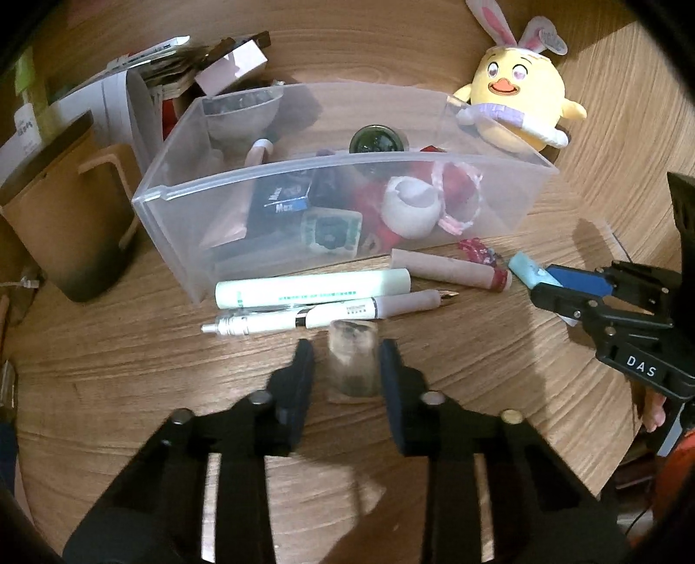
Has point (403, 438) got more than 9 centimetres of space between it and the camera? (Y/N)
N
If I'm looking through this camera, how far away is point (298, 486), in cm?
around 9.0 centimetres
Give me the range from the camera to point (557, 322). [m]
around 0.148 metres
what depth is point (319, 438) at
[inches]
around 4.1 inches
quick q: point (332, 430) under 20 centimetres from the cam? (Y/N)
Y
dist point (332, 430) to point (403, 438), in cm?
around 5.4 centimetres
